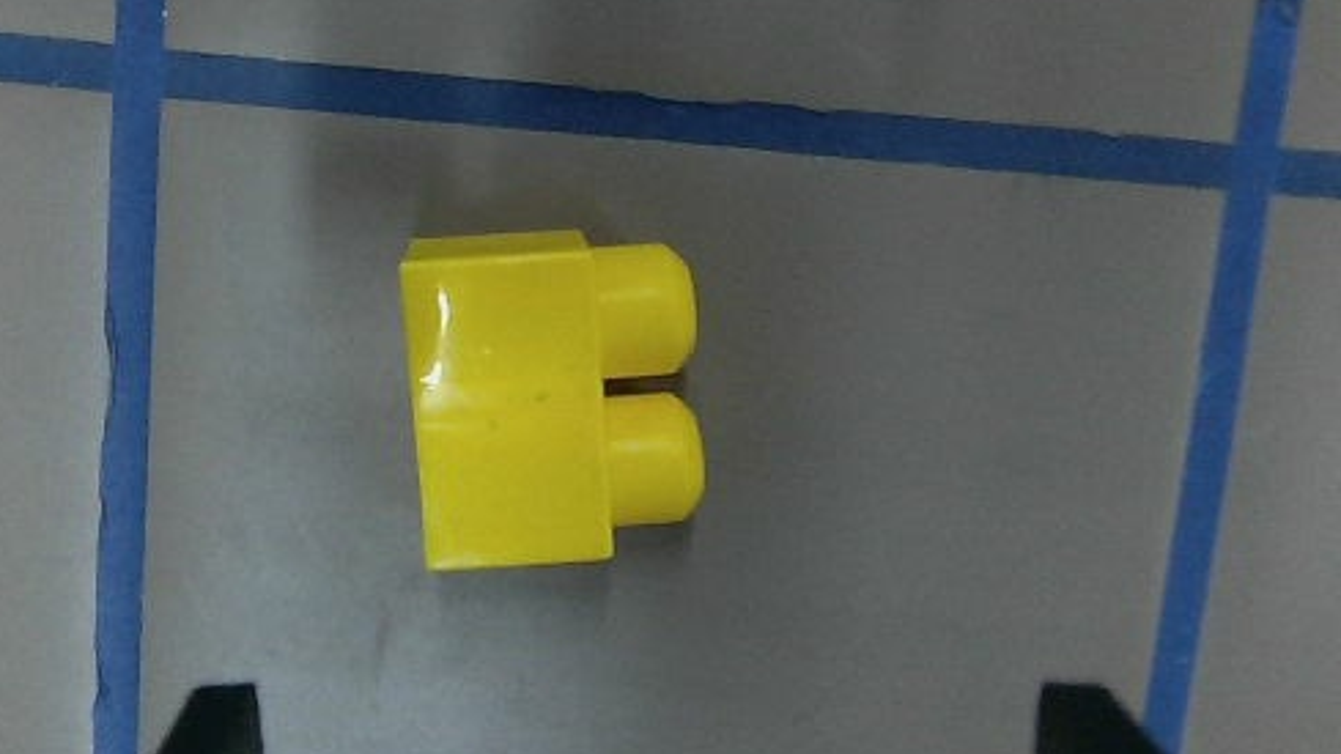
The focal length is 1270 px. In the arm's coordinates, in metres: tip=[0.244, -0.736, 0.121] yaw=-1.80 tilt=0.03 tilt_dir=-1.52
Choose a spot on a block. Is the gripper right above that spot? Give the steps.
Block: at (538, 440)
Spot straight below the gripper: (611, 496)
Error right in the picture ≈ -0.013 m
Error up in the picture ≈ 0.011 m
Picture right, in the arm's axes = (cos(yaw), sin(yaw)) = (cos(-1.80), sin(-1.80)) = (-0.227, -0.974)
Picture up, in the arm's axes = (-sin(yaw), cos(yaw)) = (0.974, -0.227)
Move = error right × picture right + error up × picture up = -0.013 × (-0.227, -0.974) + 0.011 × (0.974, -0.227) = (0.014, 0.010) m
Target = tip + move = (0.244, -0.736) + (0.014, 0.010) = (0.258, -0.726) m
Distance to move = √(0.014² + 0.010²) = 0.017 m
Lined up (within 0.02 m)? 0.017 < 0.02, so yes
